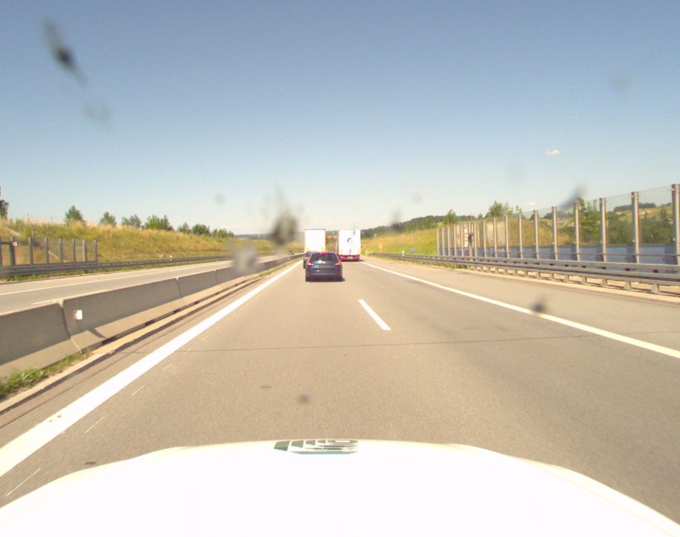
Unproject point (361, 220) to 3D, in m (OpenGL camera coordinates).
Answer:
(2.27, 5.60, -60.73)

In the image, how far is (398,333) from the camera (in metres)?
9.36

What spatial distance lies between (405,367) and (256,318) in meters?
5.43

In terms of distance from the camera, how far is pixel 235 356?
728 cm

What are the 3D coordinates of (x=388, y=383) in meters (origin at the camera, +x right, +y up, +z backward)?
(0.52, -1.27, -5.88)

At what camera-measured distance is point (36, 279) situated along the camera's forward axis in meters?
30.8

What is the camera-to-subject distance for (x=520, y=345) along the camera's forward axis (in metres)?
8.20

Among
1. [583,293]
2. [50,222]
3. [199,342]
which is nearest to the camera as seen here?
[199,342]

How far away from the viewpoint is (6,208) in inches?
1771

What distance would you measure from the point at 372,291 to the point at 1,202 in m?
42.8

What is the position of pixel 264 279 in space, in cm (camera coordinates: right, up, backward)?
(-403, -55, -2685)

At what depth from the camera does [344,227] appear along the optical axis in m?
60.9

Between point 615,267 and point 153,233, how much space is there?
6322 cm

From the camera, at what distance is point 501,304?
1398 cm

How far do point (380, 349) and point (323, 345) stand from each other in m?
0.91

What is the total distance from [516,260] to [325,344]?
1984 centimetres

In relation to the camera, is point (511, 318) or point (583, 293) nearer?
point (511, 318)

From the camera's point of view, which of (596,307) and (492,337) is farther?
(596,307)

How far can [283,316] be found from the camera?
11876 millimetres

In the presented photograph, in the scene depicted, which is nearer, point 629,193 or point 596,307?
point 596,307

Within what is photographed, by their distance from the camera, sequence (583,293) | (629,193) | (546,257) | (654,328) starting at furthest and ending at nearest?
(546,257)
(629,193)
(583,293)
(654,328)

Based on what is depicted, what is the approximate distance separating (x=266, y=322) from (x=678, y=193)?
1321 cm

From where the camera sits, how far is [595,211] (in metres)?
37.1
